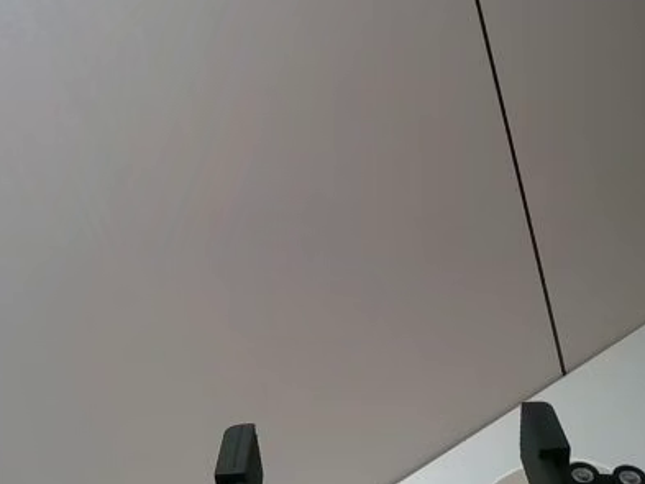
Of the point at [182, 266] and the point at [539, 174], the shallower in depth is the point at [182, 266].
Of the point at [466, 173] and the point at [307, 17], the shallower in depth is the point at [307, 17].
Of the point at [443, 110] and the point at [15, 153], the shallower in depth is the point at [15, 153].
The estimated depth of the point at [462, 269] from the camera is 55.0 cm.
